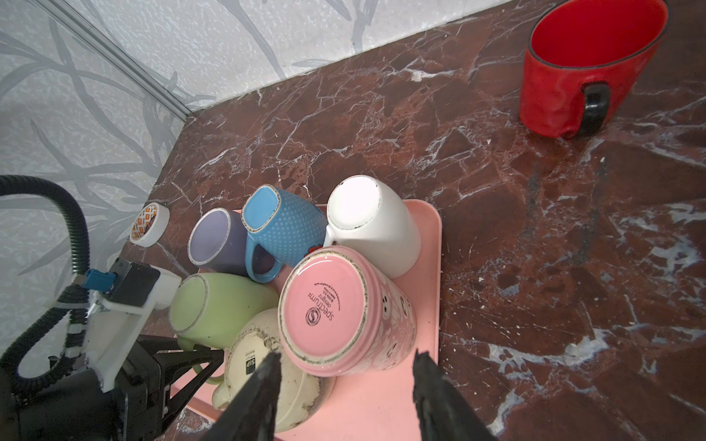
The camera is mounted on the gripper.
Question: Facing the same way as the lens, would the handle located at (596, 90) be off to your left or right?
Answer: right

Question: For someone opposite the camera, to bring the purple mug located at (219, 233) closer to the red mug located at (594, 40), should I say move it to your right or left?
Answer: left

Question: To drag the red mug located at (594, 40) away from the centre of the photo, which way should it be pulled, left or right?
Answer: right

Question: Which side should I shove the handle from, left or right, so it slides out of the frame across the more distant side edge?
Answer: right

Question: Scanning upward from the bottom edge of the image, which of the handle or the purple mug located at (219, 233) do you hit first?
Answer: the purple mug

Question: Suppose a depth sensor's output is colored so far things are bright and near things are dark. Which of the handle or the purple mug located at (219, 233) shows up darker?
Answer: the handle

